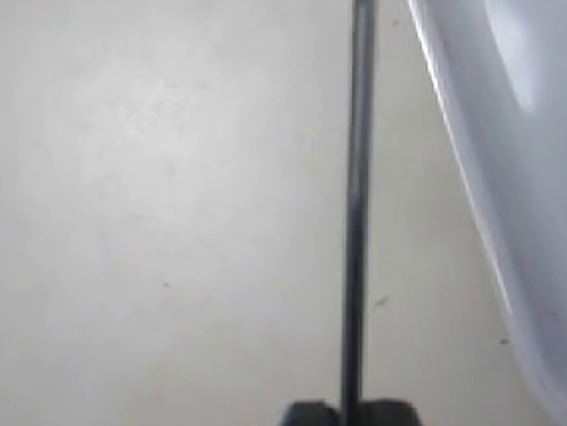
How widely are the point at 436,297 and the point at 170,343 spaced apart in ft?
0.300

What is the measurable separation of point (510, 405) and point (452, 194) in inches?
2.43

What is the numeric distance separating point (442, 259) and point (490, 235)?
1.8 cm

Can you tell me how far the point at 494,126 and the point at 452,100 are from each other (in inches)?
0.56

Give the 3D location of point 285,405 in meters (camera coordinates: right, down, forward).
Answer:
(0.001, 0.056, 0.289)

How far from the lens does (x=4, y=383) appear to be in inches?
13.63

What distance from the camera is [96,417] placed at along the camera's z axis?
1.059ft

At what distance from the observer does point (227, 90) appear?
12.95 inches

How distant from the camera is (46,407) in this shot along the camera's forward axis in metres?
0.334

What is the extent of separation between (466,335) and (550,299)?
0.084ft

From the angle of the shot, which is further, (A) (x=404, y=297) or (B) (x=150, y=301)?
(B) (x=150, y=301)

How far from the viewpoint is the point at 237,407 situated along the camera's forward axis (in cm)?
29.7

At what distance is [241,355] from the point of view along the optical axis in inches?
11.83

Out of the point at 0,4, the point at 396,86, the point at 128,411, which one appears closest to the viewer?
the point at 396,86

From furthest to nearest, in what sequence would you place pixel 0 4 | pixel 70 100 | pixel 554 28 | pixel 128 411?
pixel 0 4 → pixel 70 100 → pixel 128 411 → pixel 554 28

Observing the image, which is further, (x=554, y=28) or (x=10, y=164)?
(x=10, y=164)

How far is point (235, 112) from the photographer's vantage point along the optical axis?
32.5 cm

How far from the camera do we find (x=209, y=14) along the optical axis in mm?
341

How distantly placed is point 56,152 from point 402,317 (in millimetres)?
152

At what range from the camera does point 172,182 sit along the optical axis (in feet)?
1.087

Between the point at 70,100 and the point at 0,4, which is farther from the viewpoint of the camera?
the point at 0,4

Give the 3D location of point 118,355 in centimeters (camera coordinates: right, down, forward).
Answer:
(-5.4, 4.6, 32.5)

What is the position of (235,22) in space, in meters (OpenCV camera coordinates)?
(-0.016, -0.065, 0.335)
